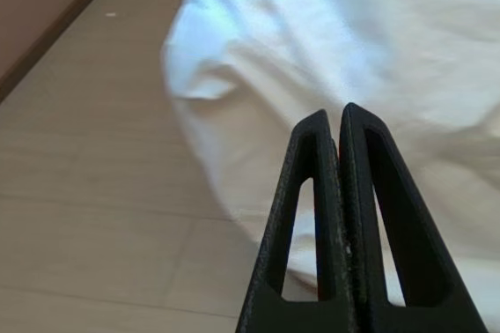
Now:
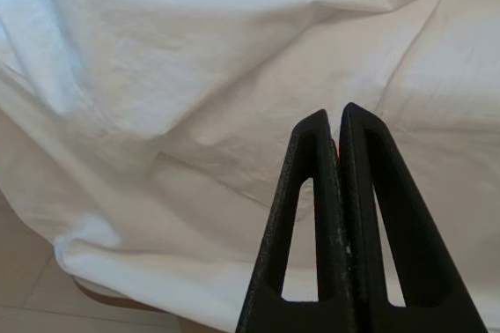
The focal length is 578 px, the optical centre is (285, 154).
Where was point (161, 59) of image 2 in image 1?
[476, 51]
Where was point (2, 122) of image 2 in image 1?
[254, 115]
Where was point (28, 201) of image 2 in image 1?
[249, 196]
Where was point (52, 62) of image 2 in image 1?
[340, 54]
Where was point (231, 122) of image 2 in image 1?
out of view
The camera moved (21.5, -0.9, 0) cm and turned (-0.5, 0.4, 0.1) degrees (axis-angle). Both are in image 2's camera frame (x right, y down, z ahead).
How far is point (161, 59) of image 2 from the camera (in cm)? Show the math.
Same point in image 1: (476, 51)
Lens distortion: small
Without the rotation = (476, 51) rotated by (0.5, -0.4, -0.1) degrees = (472, 46)
Disparity in x = 472 − 161 = 311 px
Pixels from centre = 472 − 285 = 187 px
Depth = (focal length × move right − pixels from centre × move ahead) / disparity = (578 × 21.5 − 187 × 0) / 311 = (12427 − 0) / 311 = 12427 / 311 = 40.0 cm
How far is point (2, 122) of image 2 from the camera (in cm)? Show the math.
Same point in image 1: (254, 115)
Lens distortion: small
Without the rotation = (254, 115) rotated by (0.5, -0.4, -0.1) degrees = (250, 110)
Disparity in x = 250 − 2 = 248 px
Pixels from centre = 250 − 285 = -35 px
Depth = (focal length × move right − pixels from centre × move ahead) / disparity = (578 × 21.5 − (-35) × 0) / 248 = (12427 − 0) / 248 = 12427 / 248 = 50.1 cm
